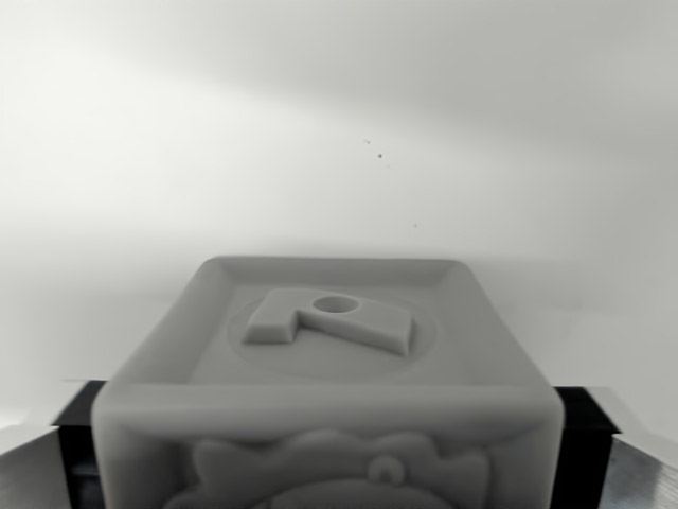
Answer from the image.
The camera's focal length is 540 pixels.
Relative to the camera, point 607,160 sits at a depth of 10.3 cm.
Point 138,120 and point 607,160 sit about 9.0 cm from each other.
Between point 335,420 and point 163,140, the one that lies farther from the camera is point 163,140.
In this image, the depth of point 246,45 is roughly 9.8 cm.
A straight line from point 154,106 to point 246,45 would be 2.1 cm long.
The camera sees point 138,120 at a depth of 10.3 cm.
